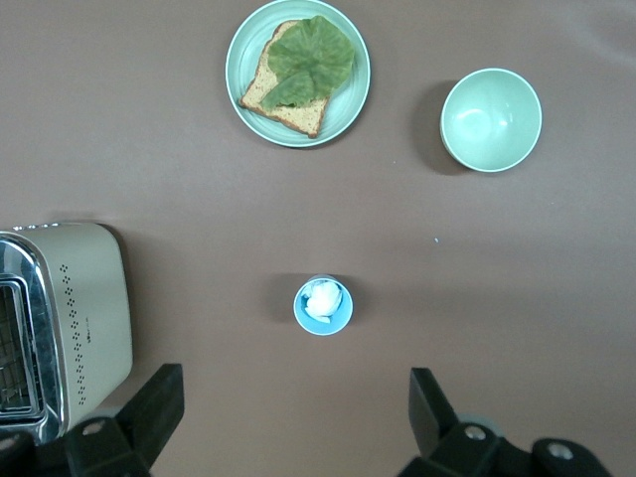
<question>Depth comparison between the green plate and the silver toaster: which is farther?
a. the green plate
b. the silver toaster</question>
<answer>a. the green plate</answer>
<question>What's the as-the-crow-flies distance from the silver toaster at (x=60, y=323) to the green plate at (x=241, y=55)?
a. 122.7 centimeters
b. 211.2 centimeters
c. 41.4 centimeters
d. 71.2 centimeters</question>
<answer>c. 41.4 centimeters</answer>
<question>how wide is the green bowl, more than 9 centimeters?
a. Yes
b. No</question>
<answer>a. Yes</answer>
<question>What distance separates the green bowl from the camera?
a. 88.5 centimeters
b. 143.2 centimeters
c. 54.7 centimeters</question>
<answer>c. 54.7 centimeters</answer>
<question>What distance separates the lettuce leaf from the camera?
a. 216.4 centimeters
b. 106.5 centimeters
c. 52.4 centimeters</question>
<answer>c. 52.4 centimeters</answer>
